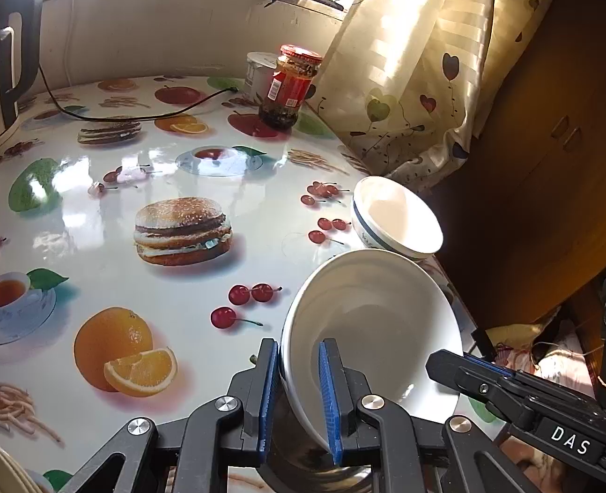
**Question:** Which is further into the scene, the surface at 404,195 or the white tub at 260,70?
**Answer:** Of the surface at 404,195 and the white tub at 260,70, the one farther from the camera is the white tub at 260,70.

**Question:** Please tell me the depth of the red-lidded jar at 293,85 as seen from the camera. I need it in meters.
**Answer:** The distance between the lens and the red-lidded jar at 293,85 is 0.386 meters.

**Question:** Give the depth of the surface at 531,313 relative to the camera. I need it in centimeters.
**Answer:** The distance from the camera to the surface at 531,313 is 76.0 centimeters.

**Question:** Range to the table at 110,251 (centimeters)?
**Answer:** The depth of the table at 110,251 is 21.0 centimeters.

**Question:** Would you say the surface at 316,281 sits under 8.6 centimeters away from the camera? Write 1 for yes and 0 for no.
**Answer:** 0

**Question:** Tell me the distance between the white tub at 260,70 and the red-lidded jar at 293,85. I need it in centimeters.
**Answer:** The segment joining the white tub at 260,70 and the red-lidded jar at 293,85 has a length of 8.6 centimeters.

